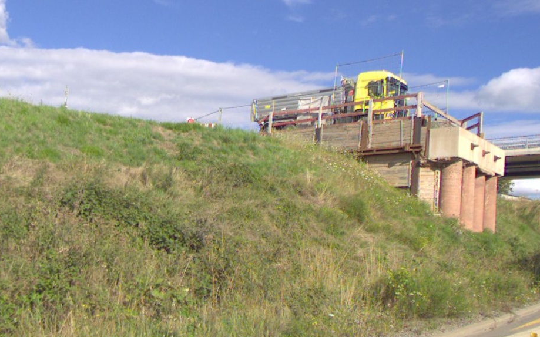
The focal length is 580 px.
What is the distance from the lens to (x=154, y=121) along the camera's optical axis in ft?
72.6

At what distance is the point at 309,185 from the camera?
66.5 ft

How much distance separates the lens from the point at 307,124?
3174cm

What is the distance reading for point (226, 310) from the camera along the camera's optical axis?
6980 millimetres

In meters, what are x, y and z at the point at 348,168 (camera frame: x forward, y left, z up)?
(23.05, -2.83, -0.05)

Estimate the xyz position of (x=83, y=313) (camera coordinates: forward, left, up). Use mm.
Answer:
(6491, 2161, -1628)

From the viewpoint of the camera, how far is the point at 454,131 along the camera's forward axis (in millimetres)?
26906

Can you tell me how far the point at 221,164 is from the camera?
62.1 ft

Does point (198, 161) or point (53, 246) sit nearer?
point (53, 246)

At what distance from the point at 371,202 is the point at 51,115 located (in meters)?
10.9

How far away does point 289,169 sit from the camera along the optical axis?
71.4ft

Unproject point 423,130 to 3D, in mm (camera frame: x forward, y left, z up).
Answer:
(27672, -6462, 1540)

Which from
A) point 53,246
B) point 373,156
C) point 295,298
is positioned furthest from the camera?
point 373,156

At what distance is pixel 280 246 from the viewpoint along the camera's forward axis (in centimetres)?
1297

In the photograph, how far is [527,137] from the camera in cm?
5222

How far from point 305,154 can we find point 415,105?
661 centimetres

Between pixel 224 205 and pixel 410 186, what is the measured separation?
13712mm

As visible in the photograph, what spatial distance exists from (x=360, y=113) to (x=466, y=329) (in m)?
23.8

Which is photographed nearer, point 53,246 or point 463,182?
point 53,246

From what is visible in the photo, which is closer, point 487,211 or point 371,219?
point 371,219

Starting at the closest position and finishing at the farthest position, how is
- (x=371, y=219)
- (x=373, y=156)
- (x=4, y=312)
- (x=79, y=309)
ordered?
(x=4, y=312), (x=79, y=309), (x=371, y=219), (x=373, y=156)

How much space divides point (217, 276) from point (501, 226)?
2472 centimetres

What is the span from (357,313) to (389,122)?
20746 millimetres
